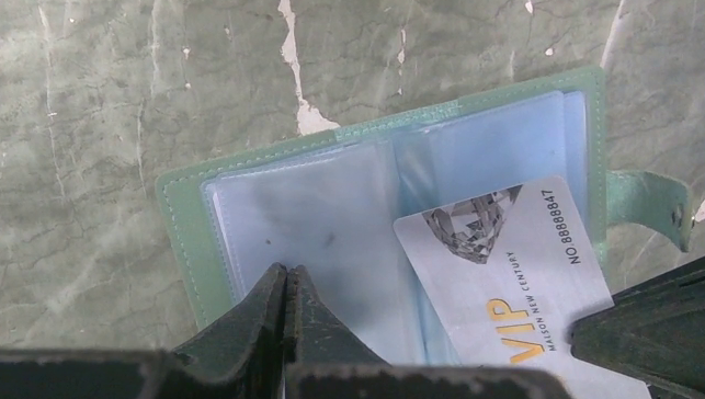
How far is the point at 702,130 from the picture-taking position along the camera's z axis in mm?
207

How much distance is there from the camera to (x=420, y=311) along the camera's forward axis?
174 millimetres

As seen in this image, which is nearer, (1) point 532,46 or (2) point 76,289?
(2) point 76,289

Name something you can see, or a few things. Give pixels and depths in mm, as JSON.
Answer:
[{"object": "open card holder", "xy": [316, 209], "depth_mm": 156}]

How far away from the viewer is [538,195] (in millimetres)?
137

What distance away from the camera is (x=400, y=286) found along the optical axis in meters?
0.170

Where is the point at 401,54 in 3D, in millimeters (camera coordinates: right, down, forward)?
(16, -47, 157)

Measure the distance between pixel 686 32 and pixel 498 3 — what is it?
0.083 meters

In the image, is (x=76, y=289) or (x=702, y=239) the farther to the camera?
(x=702, y=239)

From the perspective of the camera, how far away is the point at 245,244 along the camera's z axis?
5.98 inches

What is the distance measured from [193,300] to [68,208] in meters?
0.048

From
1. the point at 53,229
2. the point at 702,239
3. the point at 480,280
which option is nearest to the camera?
the point at 53,229

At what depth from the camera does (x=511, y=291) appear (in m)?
0.151

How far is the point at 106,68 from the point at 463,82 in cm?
11.3

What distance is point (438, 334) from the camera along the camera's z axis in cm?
17.7

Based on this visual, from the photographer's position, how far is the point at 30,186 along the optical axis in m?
0.128

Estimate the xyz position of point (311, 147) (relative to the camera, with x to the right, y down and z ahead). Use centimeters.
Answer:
(-1.3, -1.7, 15.3)

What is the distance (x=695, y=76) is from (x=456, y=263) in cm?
13.0
